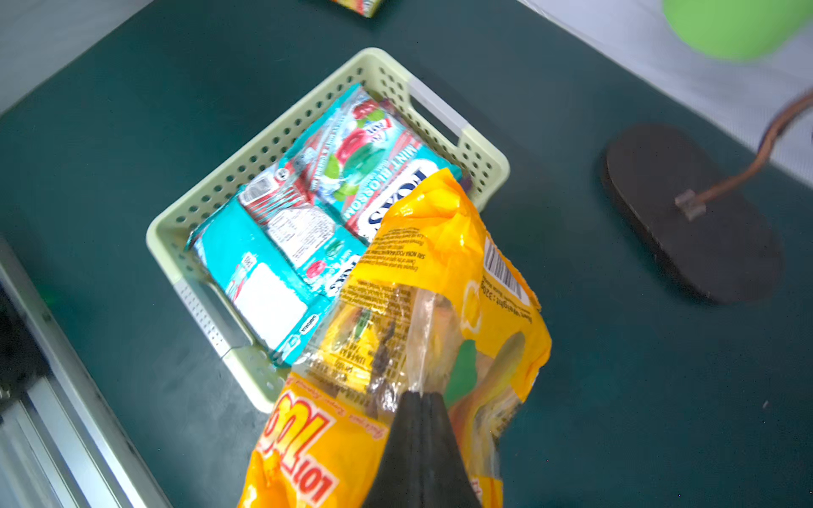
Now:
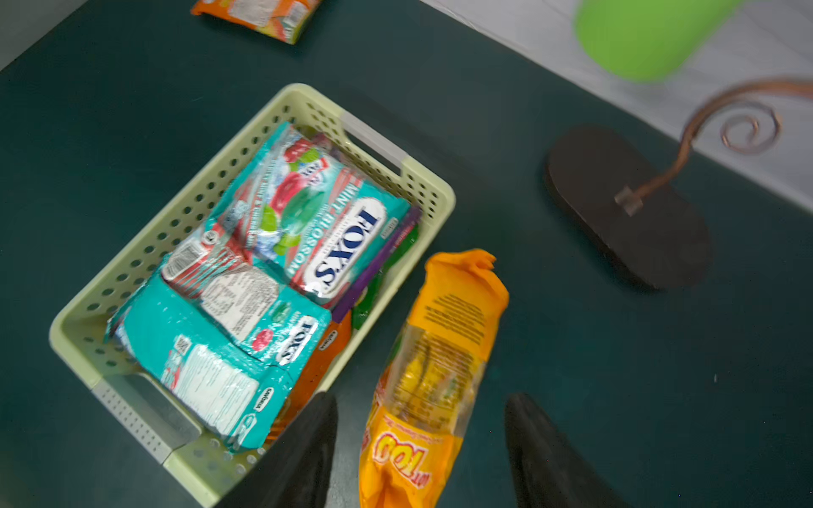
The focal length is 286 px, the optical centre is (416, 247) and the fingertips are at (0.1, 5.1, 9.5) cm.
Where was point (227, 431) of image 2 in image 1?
[274, 346]
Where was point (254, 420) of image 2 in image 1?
[298, 341]
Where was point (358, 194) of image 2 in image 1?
[416, 155]
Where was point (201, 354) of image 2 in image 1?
[263, 273]
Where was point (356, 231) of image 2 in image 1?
[409, 188]
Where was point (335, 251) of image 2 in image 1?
[388, 203]
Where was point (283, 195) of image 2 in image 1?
[347, 148]
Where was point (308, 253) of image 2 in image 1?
[365, 201]
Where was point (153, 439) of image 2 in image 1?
[217, 335]
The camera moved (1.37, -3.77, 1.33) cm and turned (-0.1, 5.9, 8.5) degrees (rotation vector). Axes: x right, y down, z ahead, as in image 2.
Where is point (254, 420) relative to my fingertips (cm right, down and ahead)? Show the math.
In image 1: (298, 341)
Lens distortion: small, but non-square pixels can throw off triangulation
Estimated depth ≈ 23.6 cm
Right of the camera ≈ -13.5 cm
Down from the camera ≈ 13.4 cm
Offset = (right, down, depth) - fingertips = (-13.5, 13.4, 23.6) - (0.1, 5.1, 9.5) = (-13.6, 8.3, 14.1) cm
Between the fingers? no
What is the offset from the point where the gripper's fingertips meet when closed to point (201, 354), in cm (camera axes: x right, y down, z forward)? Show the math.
In image 1: (263, 273)
Lens distortion: small, but non-square pixels can throw off triangulation
Estimated depth ≈ 23.3 cm
Right of the camera ≈ -17.6 cm
Down from the camera ≈ 8.2 cm
Offset = (right, down, depth) - fingertips = (-17.6, 8.2, 23.3) - (0.1, 5.1, 9.5) = (-17.7, 3.1, 13.8) cm
Between the fingers? no
